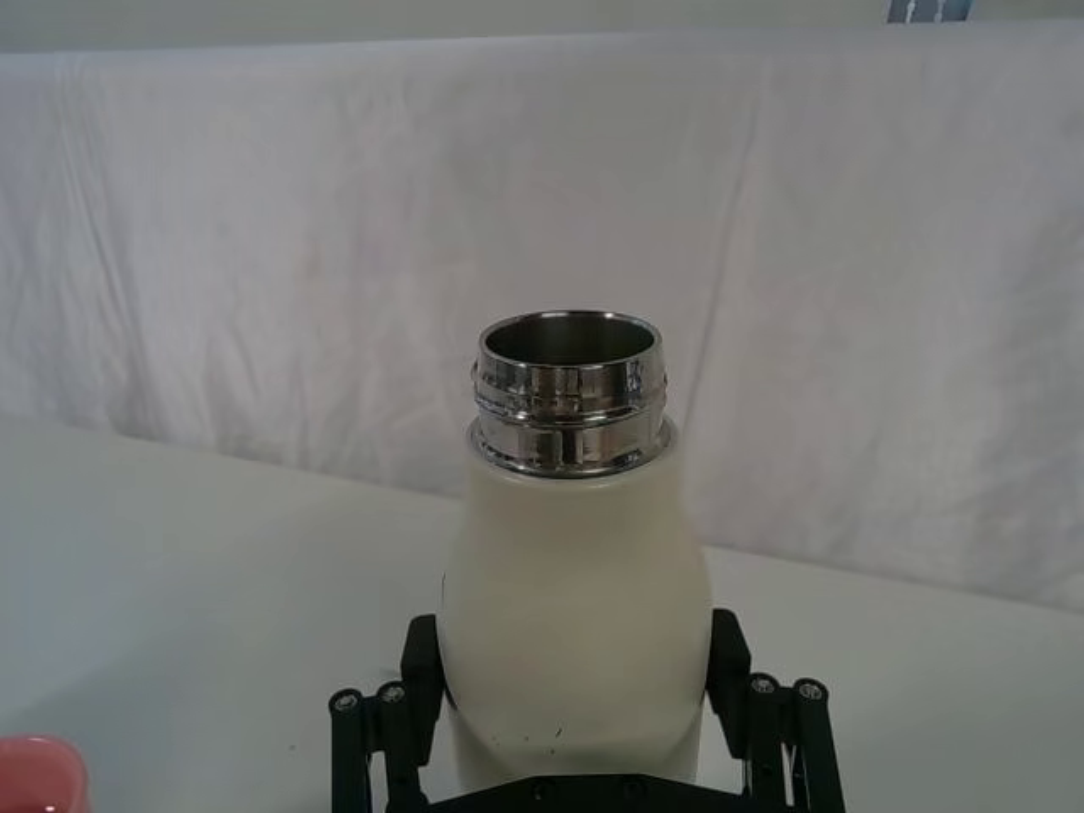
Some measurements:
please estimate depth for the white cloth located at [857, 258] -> roughly 15.9 inches
